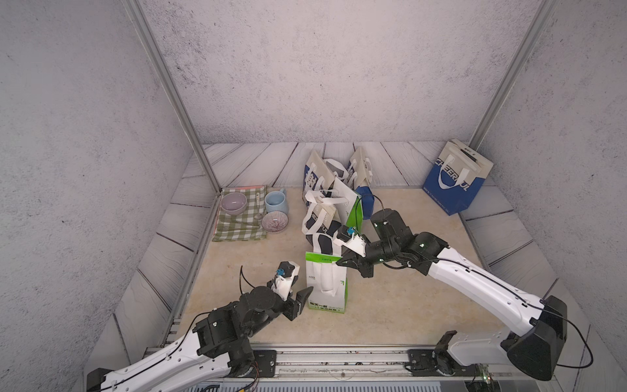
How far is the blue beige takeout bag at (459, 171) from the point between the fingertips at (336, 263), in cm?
66.7
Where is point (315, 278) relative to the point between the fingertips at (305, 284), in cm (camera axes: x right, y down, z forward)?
2.7, -1.7, 0.0
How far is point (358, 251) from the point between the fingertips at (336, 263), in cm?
10.6
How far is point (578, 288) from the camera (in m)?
0.66
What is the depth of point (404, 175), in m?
1.23
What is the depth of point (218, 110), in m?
0.97
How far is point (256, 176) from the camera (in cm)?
121.4
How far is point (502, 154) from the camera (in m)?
0.93
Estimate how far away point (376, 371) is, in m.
0.74
